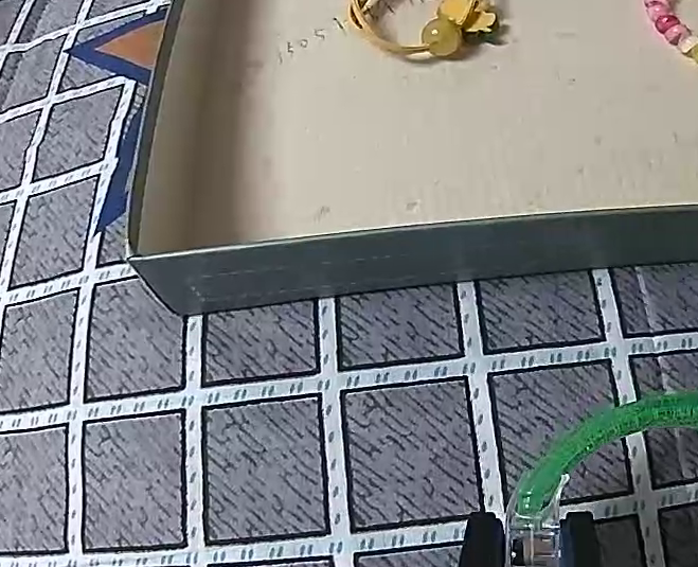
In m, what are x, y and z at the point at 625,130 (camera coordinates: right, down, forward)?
(0.088, -0.052, 0.197)

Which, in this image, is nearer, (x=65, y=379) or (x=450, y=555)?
(x=450, y=555)

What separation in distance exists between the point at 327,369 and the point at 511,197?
0.074 metres

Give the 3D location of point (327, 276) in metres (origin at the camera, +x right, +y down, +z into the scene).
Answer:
(-0.006, -0.002, 0.173)

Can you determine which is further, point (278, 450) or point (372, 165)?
point (372, 165)

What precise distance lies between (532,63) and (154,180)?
130 mm

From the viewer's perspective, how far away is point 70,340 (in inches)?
7.58

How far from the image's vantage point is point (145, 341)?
188 millimetres

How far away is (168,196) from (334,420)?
0.080m

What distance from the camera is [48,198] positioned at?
0.221 meters

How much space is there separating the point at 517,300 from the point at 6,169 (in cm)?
20.0

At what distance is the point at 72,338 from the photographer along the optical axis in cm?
19.3

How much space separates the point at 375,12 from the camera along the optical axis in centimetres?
23.2

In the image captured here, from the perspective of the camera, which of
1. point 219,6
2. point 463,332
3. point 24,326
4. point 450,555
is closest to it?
point 450,555

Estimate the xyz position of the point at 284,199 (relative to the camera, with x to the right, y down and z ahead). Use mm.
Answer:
(-20, -25, 199)

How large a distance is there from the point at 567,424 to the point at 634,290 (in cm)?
4.6

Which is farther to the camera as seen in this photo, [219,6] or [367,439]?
[219,6]

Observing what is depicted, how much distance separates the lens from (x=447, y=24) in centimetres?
20.9

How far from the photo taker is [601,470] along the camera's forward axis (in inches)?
6.05

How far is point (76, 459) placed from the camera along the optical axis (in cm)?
17.6

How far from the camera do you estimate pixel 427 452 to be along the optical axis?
16.3 cm

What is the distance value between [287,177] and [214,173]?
0.025m

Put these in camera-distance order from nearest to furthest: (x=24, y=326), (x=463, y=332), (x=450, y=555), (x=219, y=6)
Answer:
(x=450, y=555) → (x=463, y=332) → (x=24, y=326) → (x=219, y=6)
